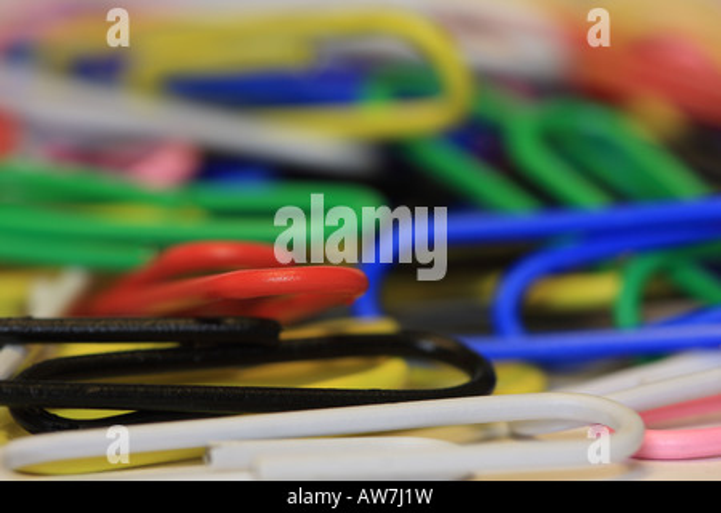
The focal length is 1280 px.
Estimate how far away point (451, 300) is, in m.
0.080
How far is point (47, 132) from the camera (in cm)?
8.9
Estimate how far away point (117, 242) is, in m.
0.077
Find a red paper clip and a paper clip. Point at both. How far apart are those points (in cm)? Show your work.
Red paper clip: pixel (228, 287), depth: about 6.2 cm
Paper clip: pixel (298, 52), depth: about 8.7 cm
Difference across the image: about 1.6 cm
Depth difference = 8.7 - 6.2 = 2.5 cm
Straight-line distance = sqrt(difference across the image^2 + depth difference^2) = sqrt(1.6^2 + 2.5^2) = 3.0 cm
